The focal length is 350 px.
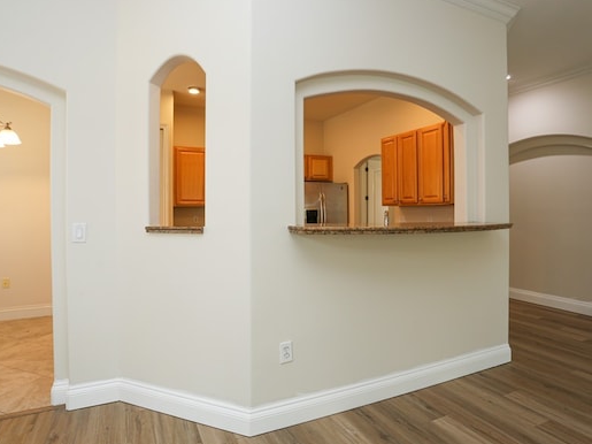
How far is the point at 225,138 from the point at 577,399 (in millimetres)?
2915

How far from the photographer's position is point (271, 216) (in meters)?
2.07

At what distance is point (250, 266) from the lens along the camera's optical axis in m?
2.00

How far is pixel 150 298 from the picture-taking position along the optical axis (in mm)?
2282

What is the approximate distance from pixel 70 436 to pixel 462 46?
3.83 metres

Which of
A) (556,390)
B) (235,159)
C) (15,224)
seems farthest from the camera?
(15,224)

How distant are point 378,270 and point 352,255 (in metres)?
0.26

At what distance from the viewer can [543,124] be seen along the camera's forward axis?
15.3 ft

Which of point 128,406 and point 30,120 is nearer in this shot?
point 128,406

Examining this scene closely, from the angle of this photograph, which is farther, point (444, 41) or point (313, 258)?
point (444, 41)

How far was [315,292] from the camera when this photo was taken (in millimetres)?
2220

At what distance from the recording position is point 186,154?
15.5 ft

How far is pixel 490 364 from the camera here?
2973mm

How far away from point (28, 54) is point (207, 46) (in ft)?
3.85

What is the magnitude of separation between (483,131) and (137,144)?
2.72 meters

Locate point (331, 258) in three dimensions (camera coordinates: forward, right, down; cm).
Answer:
(226, 22, 23)

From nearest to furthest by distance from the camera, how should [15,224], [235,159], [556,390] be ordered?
1. [235,159]
2. [556,390]
3. [15,224]

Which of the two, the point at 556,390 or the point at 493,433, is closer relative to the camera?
the point at 493,433

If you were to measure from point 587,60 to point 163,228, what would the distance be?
4.93 metres

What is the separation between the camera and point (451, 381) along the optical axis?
8.97 ft

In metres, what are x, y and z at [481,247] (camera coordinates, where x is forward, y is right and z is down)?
(2.95, 1.52, 0.21)

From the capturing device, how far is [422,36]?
2633 mm

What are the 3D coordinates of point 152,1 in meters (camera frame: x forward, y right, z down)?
(2.24, -0.95, -1.46)
